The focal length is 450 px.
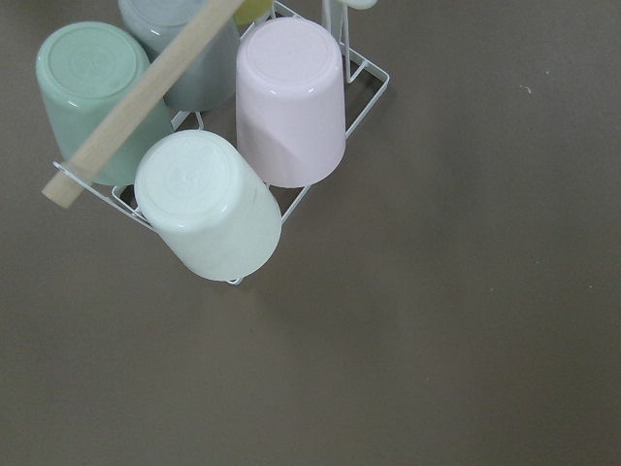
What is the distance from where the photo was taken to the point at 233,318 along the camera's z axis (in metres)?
0.37

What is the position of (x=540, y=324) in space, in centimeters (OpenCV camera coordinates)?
(18.9, 7.3, 37.1)

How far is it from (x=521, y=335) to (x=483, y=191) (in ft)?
0.41

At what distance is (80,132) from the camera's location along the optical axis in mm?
239

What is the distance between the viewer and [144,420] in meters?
0.35

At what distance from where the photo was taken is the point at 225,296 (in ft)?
1.22

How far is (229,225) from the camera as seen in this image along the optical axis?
22.9cm

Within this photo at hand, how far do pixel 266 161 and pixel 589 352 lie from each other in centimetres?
30.5

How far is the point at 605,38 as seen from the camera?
419mm

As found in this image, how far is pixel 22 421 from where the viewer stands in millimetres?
350

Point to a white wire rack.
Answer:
(385,74)

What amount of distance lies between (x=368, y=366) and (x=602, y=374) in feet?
0.62

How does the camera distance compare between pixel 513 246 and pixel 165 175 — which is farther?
pixel 513 246

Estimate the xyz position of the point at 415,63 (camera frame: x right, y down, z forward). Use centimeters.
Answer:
(9.5, -15.7, 41.1)

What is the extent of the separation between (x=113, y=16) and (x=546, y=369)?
487 mm

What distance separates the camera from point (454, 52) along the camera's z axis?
414mm

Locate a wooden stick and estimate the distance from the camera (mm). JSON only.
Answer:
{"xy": [147, 91], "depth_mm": 219}

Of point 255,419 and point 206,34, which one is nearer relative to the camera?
point 206,34

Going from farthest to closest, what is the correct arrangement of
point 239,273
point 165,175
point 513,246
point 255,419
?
1. point 513,246
2. point 255,419
3. point 239,273
4. point 165,175
